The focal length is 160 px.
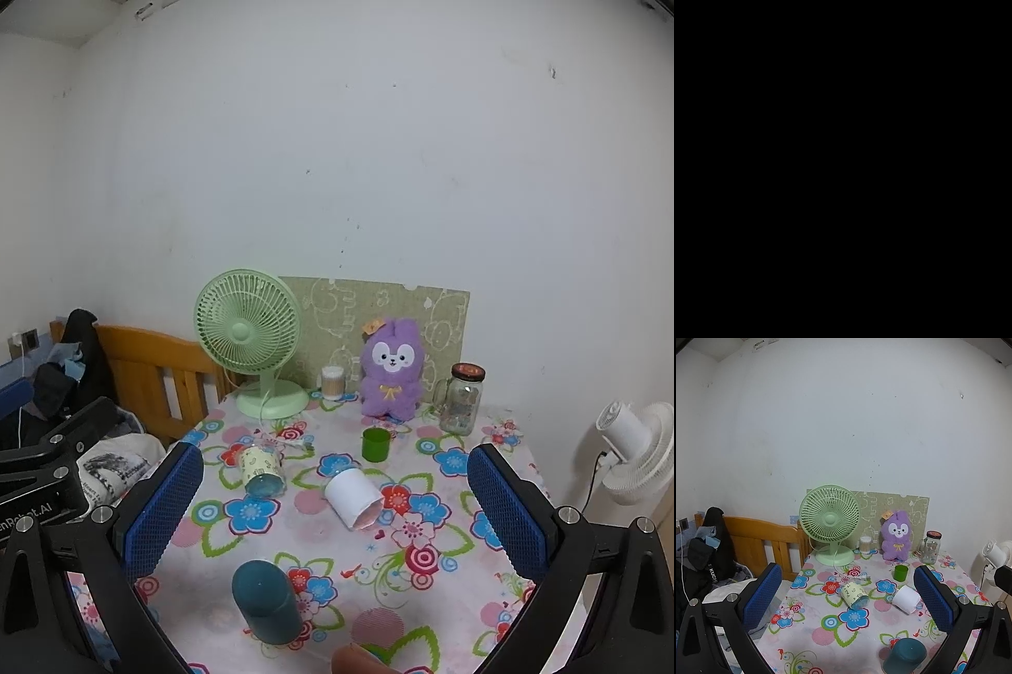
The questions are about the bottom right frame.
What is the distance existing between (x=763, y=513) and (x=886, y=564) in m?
0.68

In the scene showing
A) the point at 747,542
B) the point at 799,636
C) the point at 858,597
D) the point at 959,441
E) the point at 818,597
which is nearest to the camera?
the point at 799,636

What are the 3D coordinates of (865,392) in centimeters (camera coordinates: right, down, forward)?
(10.0, -56.4, 62.9)

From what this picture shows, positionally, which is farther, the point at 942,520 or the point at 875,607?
the point at 942,520

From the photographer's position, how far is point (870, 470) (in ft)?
2.31

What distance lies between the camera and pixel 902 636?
0.27 metres

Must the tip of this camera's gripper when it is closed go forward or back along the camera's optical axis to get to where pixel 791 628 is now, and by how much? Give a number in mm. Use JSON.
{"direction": "forward", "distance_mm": 172}

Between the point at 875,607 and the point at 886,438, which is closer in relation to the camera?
the point at 875,607

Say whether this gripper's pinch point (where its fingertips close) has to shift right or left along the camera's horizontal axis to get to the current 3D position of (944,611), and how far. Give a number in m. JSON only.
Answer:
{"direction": "right", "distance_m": 0.051}

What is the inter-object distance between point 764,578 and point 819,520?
17.91 inches

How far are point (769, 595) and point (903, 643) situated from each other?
0.25 metres

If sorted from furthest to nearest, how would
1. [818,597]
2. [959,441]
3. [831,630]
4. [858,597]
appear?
[959,441] > [818,597] > [858,597] > [831,630]

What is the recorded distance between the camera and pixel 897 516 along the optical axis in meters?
0.70

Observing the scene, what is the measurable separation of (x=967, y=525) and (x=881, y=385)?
88.5 centimetres

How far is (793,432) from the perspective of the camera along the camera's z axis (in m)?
0.69

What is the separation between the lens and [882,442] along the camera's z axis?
675 millimetres

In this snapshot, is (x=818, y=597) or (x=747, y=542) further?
(x=747, y=542)

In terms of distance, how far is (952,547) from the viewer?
73.3cm

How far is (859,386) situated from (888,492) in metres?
0.56

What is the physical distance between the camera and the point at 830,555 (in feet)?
2.15

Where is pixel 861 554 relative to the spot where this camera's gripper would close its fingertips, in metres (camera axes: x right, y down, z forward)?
(0.078, 0.183, 0.585)

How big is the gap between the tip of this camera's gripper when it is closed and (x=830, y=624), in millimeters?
327

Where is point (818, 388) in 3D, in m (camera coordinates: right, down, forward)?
(-0.133, -0.602, 0.640)

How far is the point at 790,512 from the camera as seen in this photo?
772 millimetres

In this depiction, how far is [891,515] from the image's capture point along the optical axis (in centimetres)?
70.0

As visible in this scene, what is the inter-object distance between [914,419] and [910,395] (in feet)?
0.46

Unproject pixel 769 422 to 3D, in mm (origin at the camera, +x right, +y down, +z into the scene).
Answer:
(-390, -445, 691)
